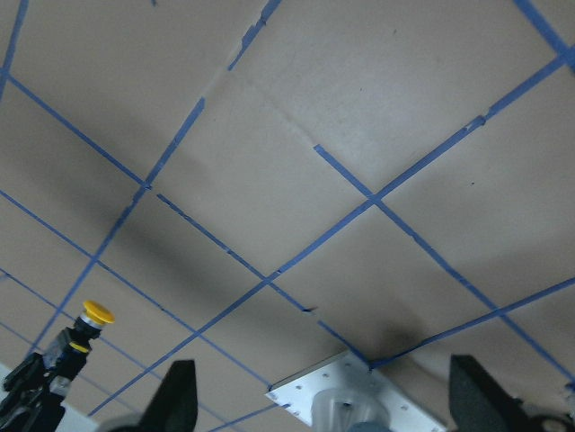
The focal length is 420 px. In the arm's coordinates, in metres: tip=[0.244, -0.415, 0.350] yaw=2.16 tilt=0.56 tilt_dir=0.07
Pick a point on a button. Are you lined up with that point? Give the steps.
Button: pixel (97, 315)
Spot straight below the gripper: (398, 95)
Offset right in the picture ≈ -0.315 m
Offset up in the picture ≈ -0.237 m
Picture right, in the arm's axes = (cos(yaw), sin(yaw)) = (cos(2.16), sin(2.16)) = (-0.556, 0.831)
Picture up, in the arm's axes = (-sin(yaw), cos(yaw)) = (-0.831, -0.556)
Move = offset right × picture right + offset up × picture up = -0.315 × (-0.556, 0.831) + (-0.237) × (-0.831, -0.556) = (0.372, -0.130) m
Target = tip + move = (0.244, -0.415) + (0.372, -0.130) = (0.616, -0.545) m
Distance to move = √(0.372² + (-0.130)²) = 0.394 m
Lined up (within 0.02 m)? 0.394 ≥ 0.02, so no
